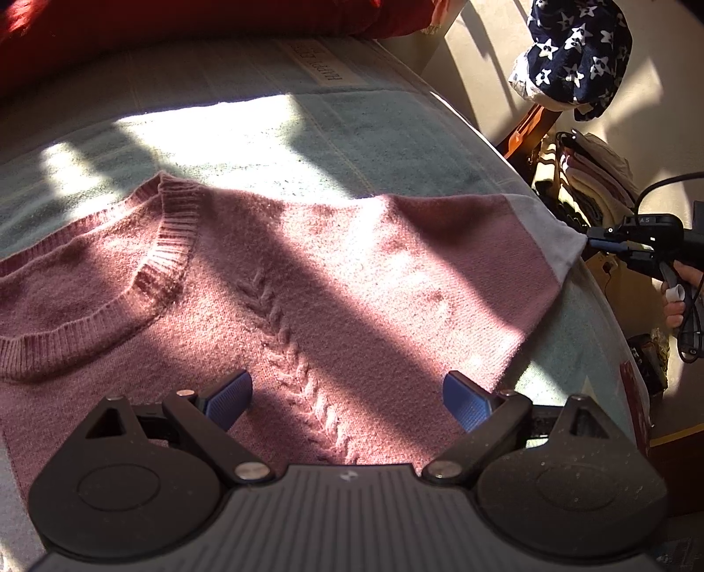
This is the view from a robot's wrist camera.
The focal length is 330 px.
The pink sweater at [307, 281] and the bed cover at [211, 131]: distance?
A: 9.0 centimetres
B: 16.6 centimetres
B
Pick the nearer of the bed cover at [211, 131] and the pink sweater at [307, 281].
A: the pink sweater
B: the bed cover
A
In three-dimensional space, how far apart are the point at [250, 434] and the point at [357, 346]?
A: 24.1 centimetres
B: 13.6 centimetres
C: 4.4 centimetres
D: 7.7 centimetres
D
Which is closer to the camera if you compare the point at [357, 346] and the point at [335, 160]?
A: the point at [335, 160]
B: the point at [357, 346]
B
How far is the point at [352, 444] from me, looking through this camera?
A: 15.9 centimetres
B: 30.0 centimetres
A
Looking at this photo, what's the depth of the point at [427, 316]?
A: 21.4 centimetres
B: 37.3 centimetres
A
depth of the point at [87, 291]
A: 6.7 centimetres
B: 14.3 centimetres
B
